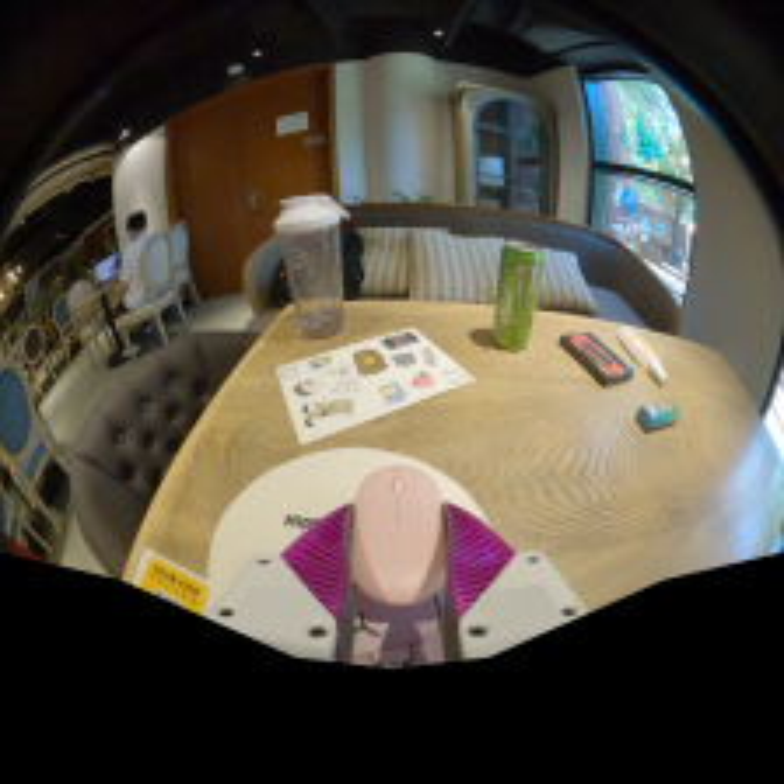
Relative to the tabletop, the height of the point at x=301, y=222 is 7in.
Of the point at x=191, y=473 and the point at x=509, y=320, the point at x=509, y=320 is higher.
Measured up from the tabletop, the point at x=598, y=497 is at 0in.
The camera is 9in above the tabletop.
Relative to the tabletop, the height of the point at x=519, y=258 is 5in.
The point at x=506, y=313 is 2in above the tabletop.
